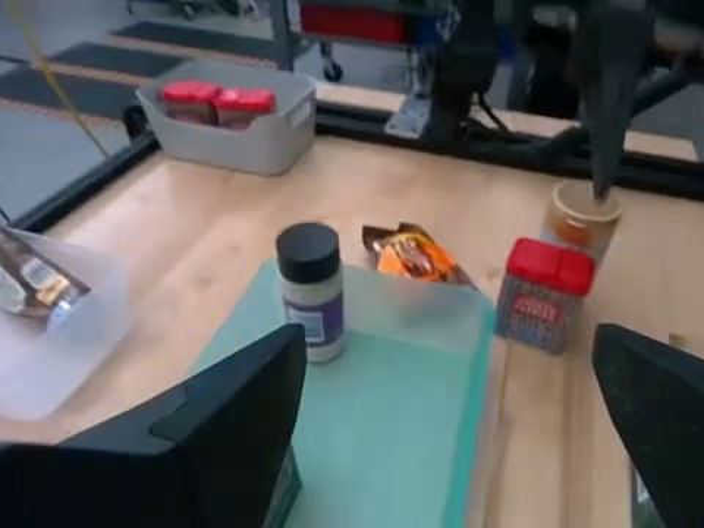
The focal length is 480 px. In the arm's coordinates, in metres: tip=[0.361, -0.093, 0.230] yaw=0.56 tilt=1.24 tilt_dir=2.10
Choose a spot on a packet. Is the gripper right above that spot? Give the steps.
Packet: pixel (28, 286)
Spot straight below the gripper: below the picture
Gap right in the picture: about -0.296 m
Gap up in the picture: about 0.209 m
Picture right, in the arm's axes = (cos(yaw), sin(yaw)) = (cos(0.56), sin(0.56)) = (0.847, 0.531)
Picture up, in the arm's axes = (-sin(yaw), cos(yaw)) = (-0.531, 0.847)
Move = gap right * picture right + gap up * picture up = -0.296 * (0.847, 0.531) + 0.209 * (-0.531, 0.847) = (-0.362, 0.020) m
Goal = tip + move = (0.361, -0.093) + (-0.362, 0.020) = (-0.001, -0.073) m
Length of the move = sqrt((-0.362)^2 + 0.020^2) = 0.363 m
Lined up (within 0.02 m)? 0.363 >= 0.02, so no
